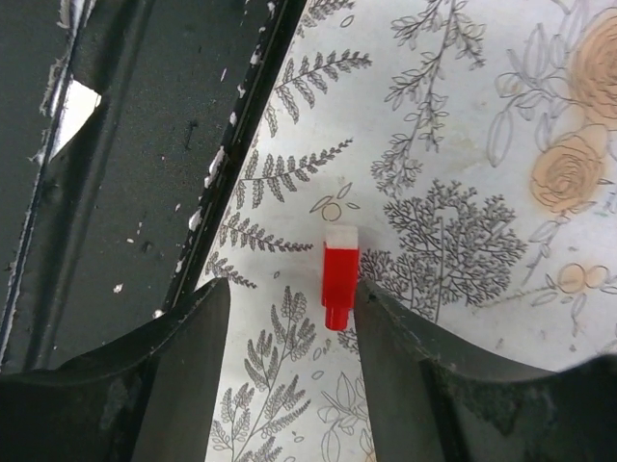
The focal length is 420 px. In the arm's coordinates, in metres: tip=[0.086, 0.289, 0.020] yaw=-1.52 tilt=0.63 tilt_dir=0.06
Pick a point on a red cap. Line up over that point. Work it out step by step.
Red cap: pixel (340, 255)
Going straight down, the gripper lands at: (290, 269)
Offset right in the image ≈ 0.020 m
Offset up in the image ≈ 0.010 m
Image right, in the arm's axes = (cos(yaw), sin(yaw)) = (cos(-1.52), sin(-1.52)) = (0.051, -0.999)
Image up, in the arm's axes = (-sin(yaw), cos(yaw)) = (0.999, 0.051)
Move = offset right · image right + offset up · image up = 0.020 · (0.051, -0.999) + 0.010 · (0.999, 0.051) = (0.011, -0.019) m
Target = tip + move = (0.086, 0.289) + (0.011, -0.019) = (0.097, 0.270) m
Distance to move = √(0.011² + (-0.019)²) = 0.022 m
Lined up already (within 0.02 m)? 0.022 ≥ 0.02, so no
